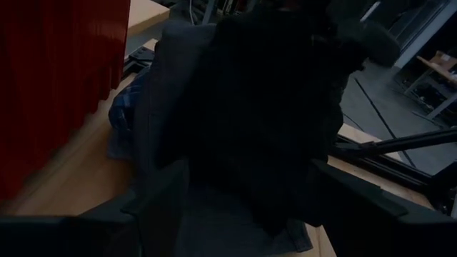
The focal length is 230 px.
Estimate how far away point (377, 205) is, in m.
0.06
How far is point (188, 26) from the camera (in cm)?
27.0
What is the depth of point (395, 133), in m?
3.19
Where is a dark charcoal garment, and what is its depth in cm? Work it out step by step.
Location: (254, 122)
Opposite edges: (225, 191), (311, 26)
Size in the image = sqrt((311 - 225)^2 + (191 - 26)^2) = 186 px
True size: about 18.6 cm
Distance from the camera = focal length * true size / size in the image = 230 * 18.6 / 186 = 23.0 cm
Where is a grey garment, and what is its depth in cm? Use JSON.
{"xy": [221, 233], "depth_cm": 24.7}
